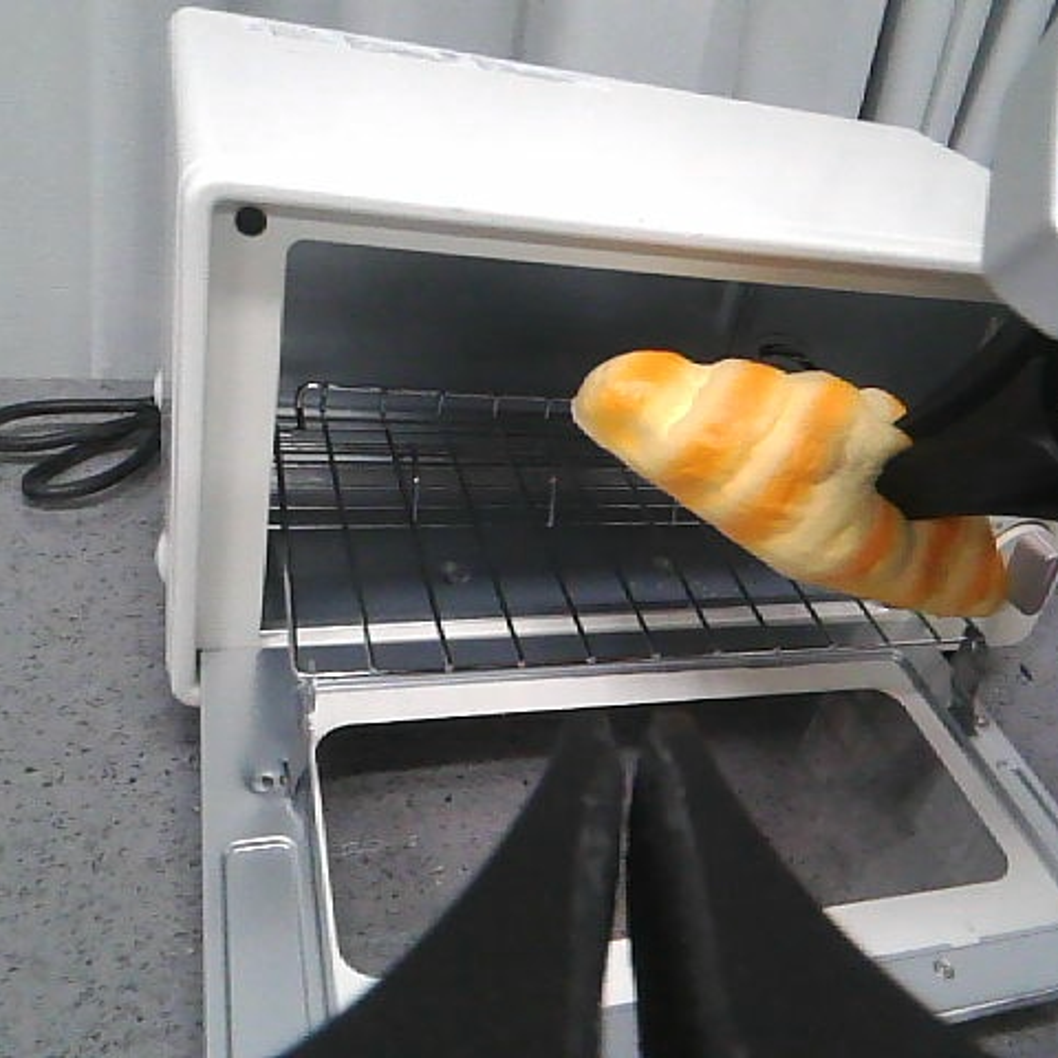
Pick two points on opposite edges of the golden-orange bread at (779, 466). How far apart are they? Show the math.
True size: about 13.2 cm
Endpoints: (573, 403), (990, 531)
Size in the image = sqrt((990 - 573)^2 + (531 - 403)^2) = 436 px
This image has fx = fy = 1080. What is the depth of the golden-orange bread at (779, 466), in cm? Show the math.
Depth = focal length * true size / size in the image = 1080 * 13.2 / 436 = 32.7 cm
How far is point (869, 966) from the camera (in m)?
0.07
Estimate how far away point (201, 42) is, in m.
0.38
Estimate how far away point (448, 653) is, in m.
0.38
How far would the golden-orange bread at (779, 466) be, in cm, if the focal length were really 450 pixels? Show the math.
Depth = focal length * true size / size in the image = 450 * 13.2 / 436 = 13.6 cm
